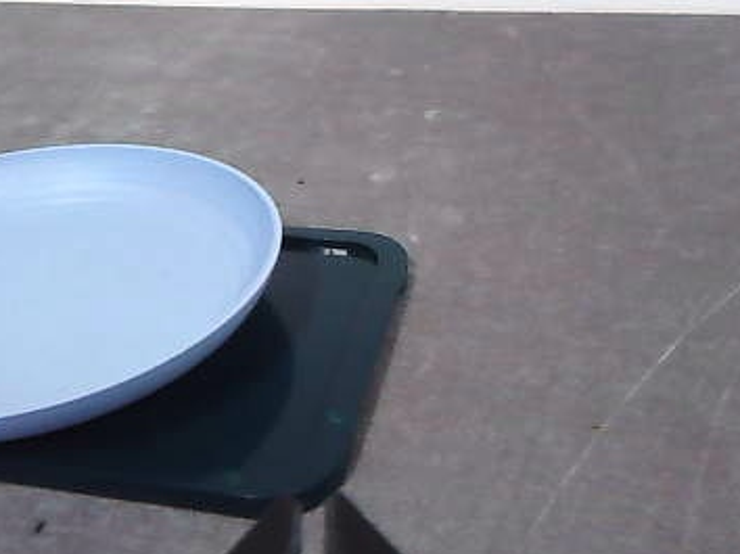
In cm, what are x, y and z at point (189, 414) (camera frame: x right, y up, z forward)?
(-6.1, -4.7, 31.4)

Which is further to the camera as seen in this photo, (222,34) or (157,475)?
(222,34)

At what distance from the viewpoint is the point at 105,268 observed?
1.251 ft

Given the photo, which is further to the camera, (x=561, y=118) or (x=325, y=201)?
(x=561, y=118)

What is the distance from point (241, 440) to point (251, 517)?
30mm

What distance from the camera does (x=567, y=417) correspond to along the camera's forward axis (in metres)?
0.322

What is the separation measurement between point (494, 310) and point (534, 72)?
0.270m

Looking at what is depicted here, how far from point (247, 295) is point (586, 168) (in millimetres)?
230

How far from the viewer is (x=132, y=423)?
0.310m

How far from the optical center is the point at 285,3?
724 millimetres

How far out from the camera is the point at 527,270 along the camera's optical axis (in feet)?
1.317

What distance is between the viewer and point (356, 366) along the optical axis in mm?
332

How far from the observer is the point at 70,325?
1.150ft

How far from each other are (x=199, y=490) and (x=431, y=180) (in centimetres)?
23.9

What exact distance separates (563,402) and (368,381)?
6.7cm

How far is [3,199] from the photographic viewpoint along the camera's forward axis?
0.417m

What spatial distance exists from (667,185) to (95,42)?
1.342 ft

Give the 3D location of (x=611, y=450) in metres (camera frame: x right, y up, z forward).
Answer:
(0.077, -0.056, 0.308)

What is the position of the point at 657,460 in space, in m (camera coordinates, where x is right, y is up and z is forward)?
(0.090, -0.058, 0.304)

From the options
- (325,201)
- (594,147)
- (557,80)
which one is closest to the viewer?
(325,201)

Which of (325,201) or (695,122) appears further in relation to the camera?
(695,122)

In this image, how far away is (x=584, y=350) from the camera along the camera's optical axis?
13.95 inches

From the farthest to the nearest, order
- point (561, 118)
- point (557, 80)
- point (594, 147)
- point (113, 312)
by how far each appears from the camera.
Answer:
1. point (557, 80)
2. point (561, 118)
3. point (594, 147)
4. point (113, 312)
